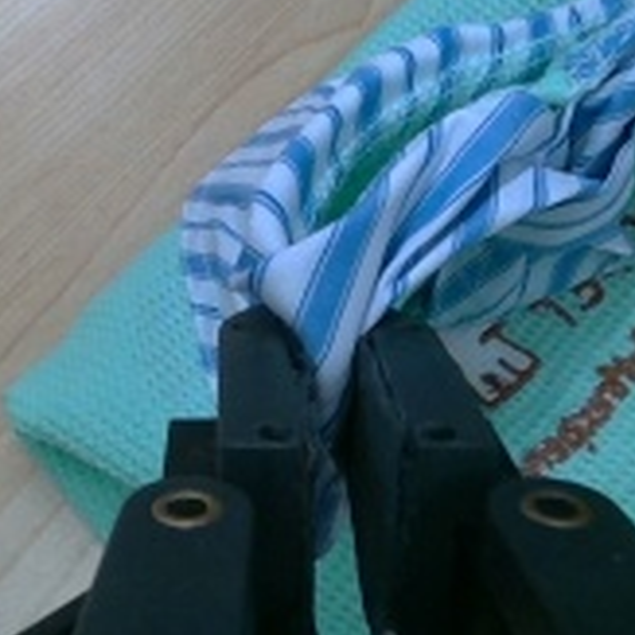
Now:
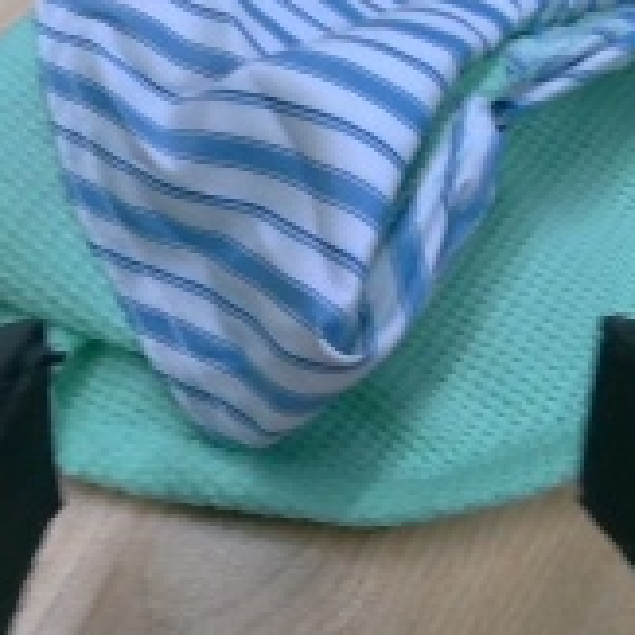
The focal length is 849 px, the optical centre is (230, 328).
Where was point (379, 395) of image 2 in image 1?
out of view
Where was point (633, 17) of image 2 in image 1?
moved
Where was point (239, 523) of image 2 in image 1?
out of view
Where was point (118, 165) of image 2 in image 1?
hidden
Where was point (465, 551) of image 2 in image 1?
out of view
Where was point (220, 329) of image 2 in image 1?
out of view
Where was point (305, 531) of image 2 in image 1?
out of view
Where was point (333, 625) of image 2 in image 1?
out of view
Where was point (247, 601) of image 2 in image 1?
out of view
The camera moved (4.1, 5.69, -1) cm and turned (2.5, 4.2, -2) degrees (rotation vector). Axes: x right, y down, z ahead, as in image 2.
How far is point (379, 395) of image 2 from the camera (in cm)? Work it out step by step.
Same point in image 1: out of view, so can't triangulate
Depth ≈ 14.8 cm
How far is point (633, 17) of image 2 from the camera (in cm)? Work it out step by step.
Same point in image 1: it moved, so can't triangulate
Depth ≈ 14.9 cm
